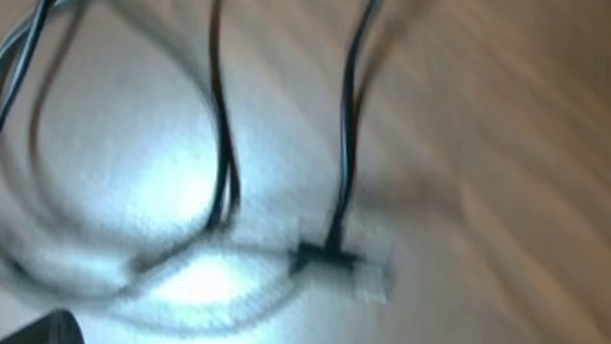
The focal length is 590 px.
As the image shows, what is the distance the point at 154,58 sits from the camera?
261mm

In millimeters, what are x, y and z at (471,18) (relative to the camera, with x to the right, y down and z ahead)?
(66, -60, 223)

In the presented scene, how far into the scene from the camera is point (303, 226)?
0.258 meters

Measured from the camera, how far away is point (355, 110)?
0.242m

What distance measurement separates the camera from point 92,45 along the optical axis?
26.7 centimetres

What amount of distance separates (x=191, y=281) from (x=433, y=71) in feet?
0.477

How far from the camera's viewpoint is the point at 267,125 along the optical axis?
0.253 m

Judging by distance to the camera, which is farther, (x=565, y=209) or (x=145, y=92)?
(x=145, y=92)

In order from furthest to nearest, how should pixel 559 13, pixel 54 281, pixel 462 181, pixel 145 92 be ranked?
pixel 54 281 → pixel 145 92 → pixel 462 181 → pixel 559 13

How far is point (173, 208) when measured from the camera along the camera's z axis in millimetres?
273

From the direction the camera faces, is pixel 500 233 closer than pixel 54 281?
Yes

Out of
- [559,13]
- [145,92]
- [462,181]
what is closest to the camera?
[559,13]

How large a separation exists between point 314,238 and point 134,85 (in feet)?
0.344

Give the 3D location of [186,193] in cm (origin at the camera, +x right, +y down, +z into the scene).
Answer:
(-5.3, 0.9, 27.0)

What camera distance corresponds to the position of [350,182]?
249 mm

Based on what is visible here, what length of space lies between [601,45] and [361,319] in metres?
0.151

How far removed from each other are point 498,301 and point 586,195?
5.8cm

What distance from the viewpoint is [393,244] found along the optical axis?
250 mm

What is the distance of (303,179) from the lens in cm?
25.4

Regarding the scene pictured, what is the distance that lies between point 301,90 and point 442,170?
6.7 cm

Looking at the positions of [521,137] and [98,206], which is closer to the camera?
[521,137]

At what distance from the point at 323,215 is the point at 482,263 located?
0.070m

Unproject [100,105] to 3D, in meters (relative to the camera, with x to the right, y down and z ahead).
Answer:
(-0.092, -0.030, 0.272)
